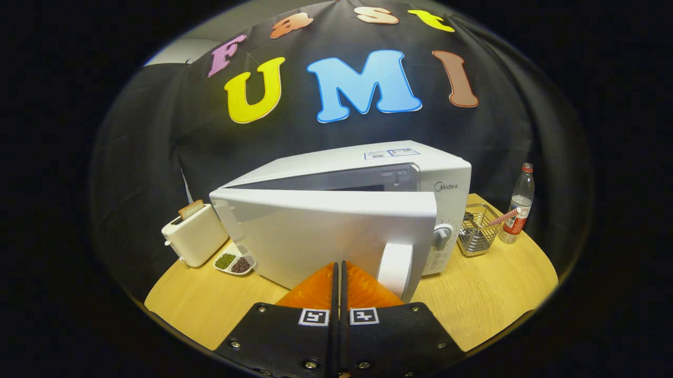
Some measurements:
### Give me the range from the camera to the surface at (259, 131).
Around 0.564 metres

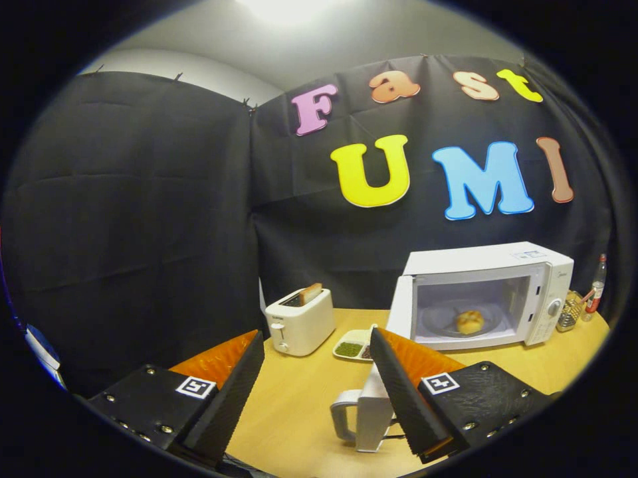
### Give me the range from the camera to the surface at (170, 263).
Around 0.631 metres

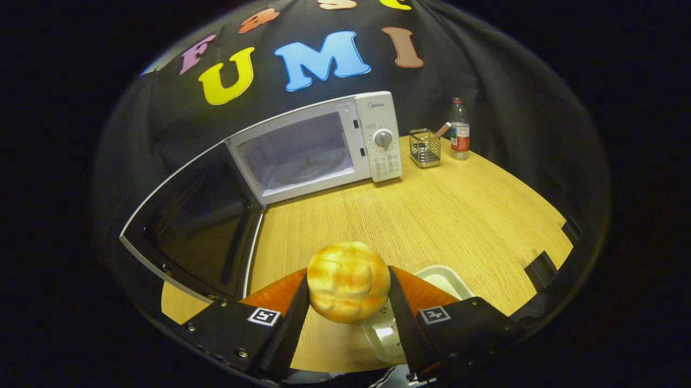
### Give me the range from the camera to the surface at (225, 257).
Around 0.242 metres

